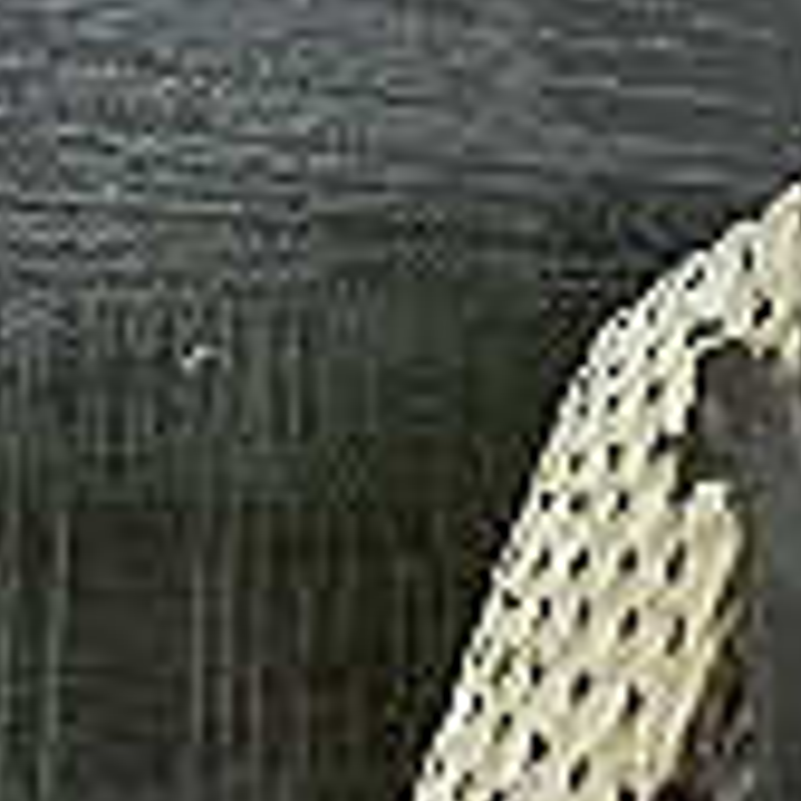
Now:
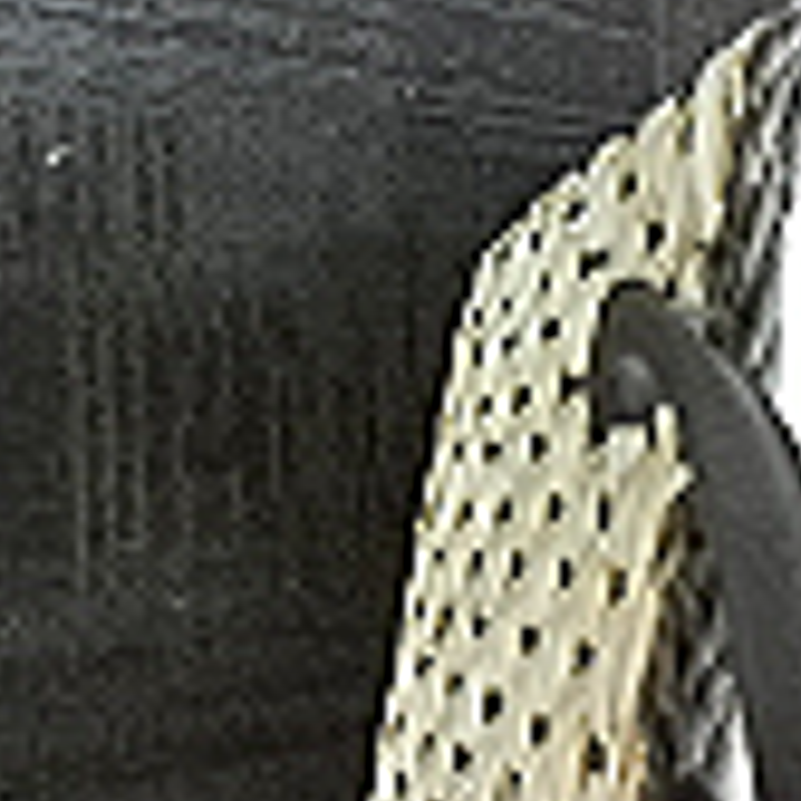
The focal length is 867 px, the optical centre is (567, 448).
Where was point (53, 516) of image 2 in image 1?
[166, 738]
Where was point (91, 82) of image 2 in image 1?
[234, 282]
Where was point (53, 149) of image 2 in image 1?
[193, 351]
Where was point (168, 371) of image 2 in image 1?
[293, 578]
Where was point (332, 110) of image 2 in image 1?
[472, 293]
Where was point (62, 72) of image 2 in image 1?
[207, 274]
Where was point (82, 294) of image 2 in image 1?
[210, 498]
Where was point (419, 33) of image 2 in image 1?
[564, 206]
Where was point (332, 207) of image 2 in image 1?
[468, 394]
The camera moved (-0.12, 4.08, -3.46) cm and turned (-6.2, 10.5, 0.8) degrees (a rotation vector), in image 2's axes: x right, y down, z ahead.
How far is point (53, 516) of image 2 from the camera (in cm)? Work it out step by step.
Match in image 1: (166, 738)
Lens distortion: small
Without the rotation = (166, 738) rotated by (6.2, -10.5, -0.8) degrees = (-26, 669)
Parallax in y = 669 - 516 = 153 px
Pixels from centre = 669 - 448 = 221 px
Depth = (focal length * move down - pixels from centre * move ahead) / parallax = (867 * 4.08 - 221 * (-3.46)) / 153 = (3537.36 - (-764.66)) / 153 = 4302.02 / 153 = 28.1 cm
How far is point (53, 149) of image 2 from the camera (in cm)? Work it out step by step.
Match in image 1: (193, 351)
Lens distortion: small
Without the rotation = (193, 351) rotated by (6.2, -10.5, -0.8) degrees = (-26, 246)
Parallax in y = 246 - 149 = 97 px
Pixels from centre = 246 - 448 = -202 px
Depth = (focal length * move down - pixels from centre * move ahead) / parallax = (867 * 4.08 - (-202) * (-3.46)) / 97 = (3537.36 - 698.92) / 97 = 2838.44 / 97 = 29.3 cm
